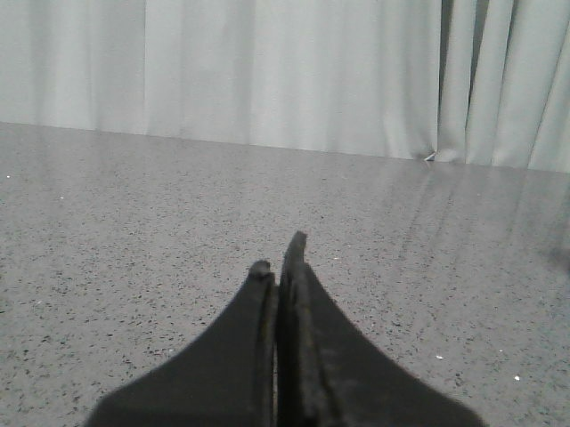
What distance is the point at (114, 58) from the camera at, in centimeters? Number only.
73
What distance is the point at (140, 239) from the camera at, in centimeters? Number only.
38
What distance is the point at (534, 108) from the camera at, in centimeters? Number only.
78
